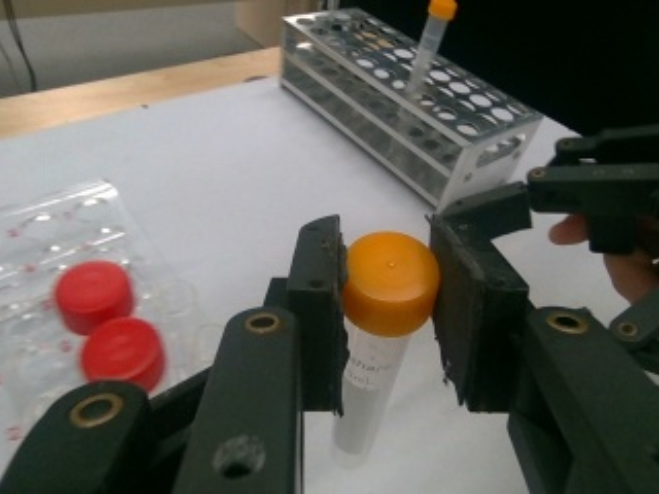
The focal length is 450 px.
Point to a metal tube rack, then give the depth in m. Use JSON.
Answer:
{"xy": [419, 101], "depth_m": 0.354}

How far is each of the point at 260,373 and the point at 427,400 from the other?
21.9cm

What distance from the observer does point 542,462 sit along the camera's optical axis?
68 millimetres

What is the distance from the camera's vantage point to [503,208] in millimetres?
196

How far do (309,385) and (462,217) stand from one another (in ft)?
0.455

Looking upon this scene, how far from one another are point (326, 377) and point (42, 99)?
19.28 inches

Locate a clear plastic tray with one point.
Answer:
[15,237]

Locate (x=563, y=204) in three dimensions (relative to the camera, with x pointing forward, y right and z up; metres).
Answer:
(0.190, 0.101, 0.018)

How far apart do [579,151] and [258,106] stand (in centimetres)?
33.1

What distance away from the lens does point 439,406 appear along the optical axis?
25.5 cm

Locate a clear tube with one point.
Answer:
[367, 379]

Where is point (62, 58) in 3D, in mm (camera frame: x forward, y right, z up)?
(1790, -1060, 750)

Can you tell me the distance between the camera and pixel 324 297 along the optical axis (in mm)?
78

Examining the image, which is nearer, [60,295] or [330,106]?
[60,295]

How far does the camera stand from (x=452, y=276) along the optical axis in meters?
0.091

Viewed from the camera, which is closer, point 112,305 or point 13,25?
point 112,305

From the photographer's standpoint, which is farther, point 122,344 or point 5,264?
point 5,264

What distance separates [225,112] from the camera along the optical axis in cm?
43.9

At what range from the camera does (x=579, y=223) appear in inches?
8.12

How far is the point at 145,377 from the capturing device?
0.117 metres
